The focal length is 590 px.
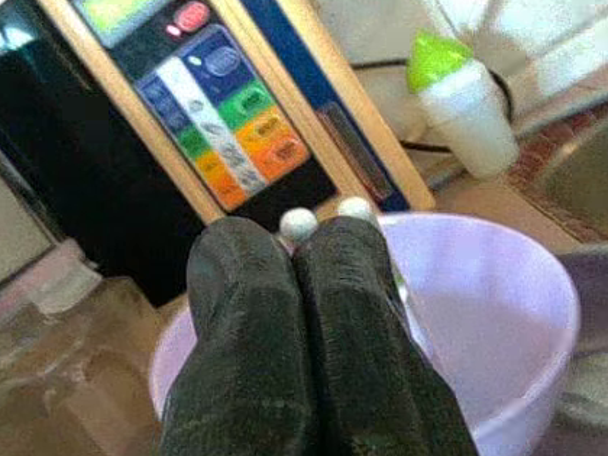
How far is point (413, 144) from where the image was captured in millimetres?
514

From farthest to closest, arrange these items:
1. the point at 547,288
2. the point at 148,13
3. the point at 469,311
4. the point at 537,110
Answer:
the point at 537,110
the point at 148,13
the point at 469,311
the point at 547,288

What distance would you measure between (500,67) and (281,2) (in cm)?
24.1

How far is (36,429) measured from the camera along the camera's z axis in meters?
0.271

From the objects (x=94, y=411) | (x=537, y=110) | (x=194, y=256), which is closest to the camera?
(x=194, y=256)

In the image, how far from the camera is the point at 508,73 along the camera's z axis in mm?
511

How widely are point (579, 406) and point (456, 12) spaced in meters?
0.381

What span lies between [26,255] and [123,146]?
0.102 meters

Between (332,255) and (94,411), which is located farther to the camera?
(94,411)

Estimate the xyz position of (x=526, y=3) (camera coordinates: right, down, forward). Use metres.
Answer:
(0.182, -0.185, 0.499)

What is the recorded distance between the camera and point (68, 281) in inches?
11.39

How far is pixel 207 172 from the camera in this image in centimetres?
37.2

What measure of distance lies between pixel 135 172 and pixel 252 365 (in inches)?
13.15

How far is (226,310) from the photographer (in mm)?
69

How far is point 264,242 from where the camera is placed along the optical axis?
0.094m

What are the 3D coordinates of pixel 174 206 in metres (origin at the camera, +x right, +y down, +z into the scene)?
(-0.086, -0.014, 0.378)

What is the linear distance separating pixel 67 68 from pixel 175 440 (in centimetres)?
35.3

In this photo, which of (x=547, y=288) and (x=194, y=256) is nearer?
(x=194, y=256)

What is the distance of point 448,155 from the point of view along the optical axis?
51.1cm

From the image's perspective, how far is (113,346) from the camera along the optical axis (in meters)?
0.292

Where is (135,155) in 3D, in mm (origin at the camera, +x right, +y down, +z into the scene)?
(-110, -47, 371)

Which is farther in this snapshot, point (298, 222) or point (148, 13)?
point (148, 13)
